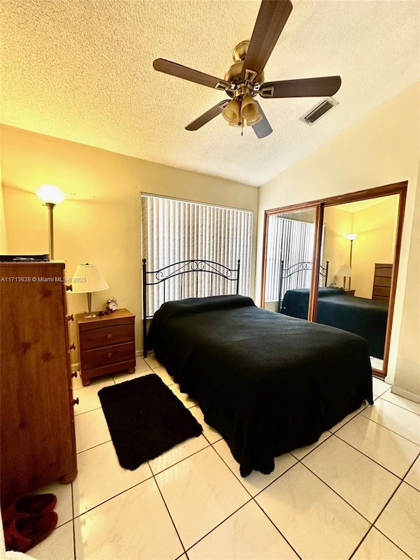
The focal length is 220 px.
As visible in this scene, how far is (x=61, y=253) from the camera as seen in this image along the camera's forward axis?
2363mm

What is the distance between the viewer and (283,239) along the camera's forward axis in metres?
3.69

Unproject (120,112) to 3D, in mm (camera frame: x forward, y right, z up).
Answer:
(2021, -835, 1560)

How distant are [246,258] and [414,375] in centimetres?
261

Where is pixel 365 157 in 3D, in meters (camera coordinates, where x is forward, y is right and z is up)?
(2.49, 1.78, 1.40)

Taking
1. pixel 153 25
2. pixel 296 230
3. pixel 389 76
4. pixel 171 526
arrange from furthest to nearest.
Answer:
pixel 296 230 > pixel 389 76 > pixel 153 25 > pixel 171 526

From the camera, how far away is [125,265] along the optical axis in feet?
9.08

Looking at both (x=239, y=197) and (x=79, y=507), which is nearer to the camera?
(x=79, y=507)

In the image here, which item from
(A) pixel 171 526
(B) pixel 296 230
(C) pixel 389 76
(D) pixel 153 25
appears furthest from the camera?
(B) pixel 296 230

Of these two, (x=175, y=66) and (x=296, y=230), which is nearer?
(x=175, y=66)

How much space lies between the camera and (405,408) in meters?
1.97

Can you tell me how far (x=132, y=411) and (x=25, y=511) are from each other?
79cm

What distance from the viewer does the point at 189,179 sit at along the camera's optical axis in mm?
3137

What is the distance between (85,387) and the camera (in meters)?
2.21

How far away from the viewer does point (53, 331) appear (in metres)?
1.18

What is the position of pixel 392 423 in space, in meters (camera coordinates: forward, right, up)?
(1.78, 1.50, -1.18)

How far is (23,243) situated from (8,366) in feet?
5.24

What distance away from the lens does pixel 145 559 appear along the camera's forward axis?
96 cm

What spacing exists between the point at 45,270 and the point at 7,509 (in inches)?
47.3

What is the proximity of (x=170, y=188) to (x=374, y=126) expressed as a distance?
2463 mm

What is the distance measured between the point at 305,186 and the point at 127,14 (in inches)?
104

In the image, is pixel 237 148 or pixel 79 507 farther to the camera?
pixel 237 148

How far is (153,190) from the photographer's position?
2.87 metres
